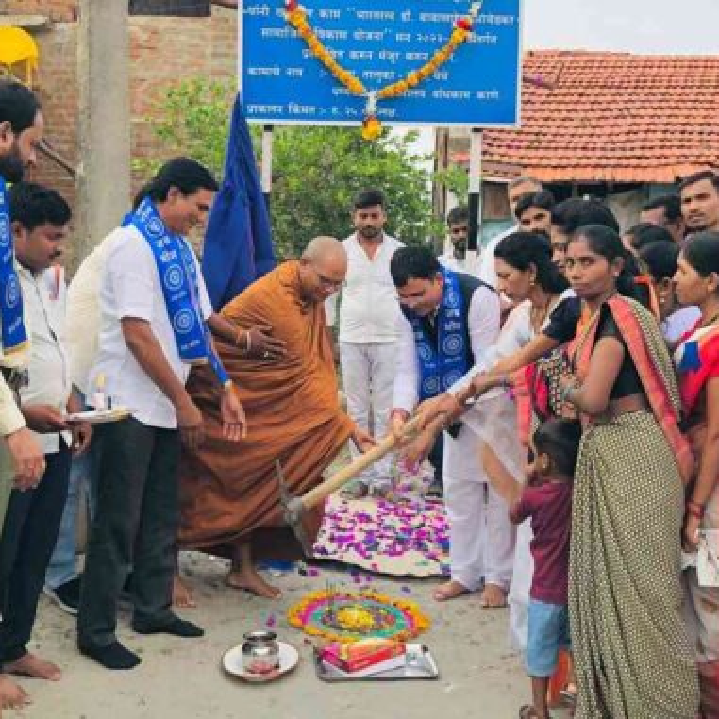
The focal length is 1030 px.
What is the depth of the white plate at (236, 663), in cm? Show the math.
Edges: (220, 665), (300, 659)
Physical span: about 31.9 cm
Apparent span = sqrt((300 - 220)^2 + (665 - 659)^2) = 80 px
Depth = focal length * physical span / apparent span = 1030 * 31.9 / 80 = 410.7 cm
